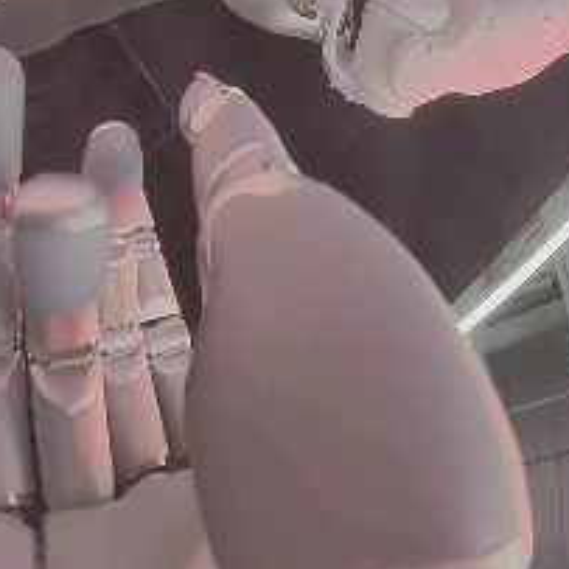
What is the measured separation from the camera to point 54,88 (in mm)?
791

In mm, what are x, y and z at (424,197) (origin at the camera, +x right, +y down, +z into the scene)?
(460, -219, 1178)

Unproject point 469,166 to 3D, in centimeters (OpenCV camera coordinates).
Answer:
(60.9, -29.4, 113.4)

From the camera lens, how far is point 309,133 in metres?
1.093

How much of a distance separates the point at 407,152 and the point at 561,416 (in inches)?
89.63

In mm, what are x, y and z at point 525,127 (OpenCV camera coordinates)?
(813, -395, 1079)

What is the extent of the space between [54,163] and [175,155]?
0.331 meters

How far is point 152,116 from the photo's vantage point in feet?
3.347

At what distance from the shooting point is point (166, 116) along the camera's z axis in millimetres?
1053

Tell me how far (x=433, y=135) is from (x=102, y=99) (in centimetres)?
98.5

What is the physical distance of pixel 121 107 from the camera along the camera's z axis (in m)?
0.945

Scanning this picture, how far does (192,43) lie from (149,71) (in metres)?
0.149

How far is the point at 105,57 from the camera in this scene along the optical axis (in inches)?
36.64

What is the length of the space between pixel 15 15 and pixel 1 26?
0.046 feet

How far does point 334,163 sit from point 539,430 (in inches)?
94.36

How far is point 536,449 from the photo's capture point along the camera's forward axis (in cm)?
234.3

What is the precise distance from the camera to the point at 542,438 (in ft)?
7.672

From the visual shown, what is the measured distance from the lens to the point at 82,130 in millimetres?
835
